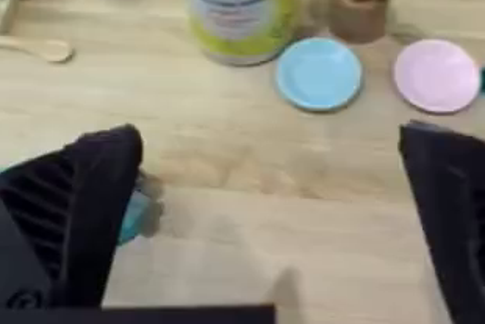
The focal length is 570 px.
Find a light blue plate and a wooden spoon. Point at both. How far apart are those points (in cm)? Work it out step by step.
Light blue plate: pixel (319, 74), depth ≈ 54.3 cm
Wooden spoon: pixel (49, 49), depth ≈ 58.1 cm
Offset across the image ≈ 27.2 cm
Depth offset = 58.1 - 54.3 = 3.8 cm
Straight-line distance = √(offset across the image² + depth offset²) = √(27.2² + 3.8²) = 27.5 cm
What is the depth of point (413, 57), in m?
0.550
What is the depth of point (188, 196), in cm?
50.1
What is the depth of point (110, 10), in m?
0.607
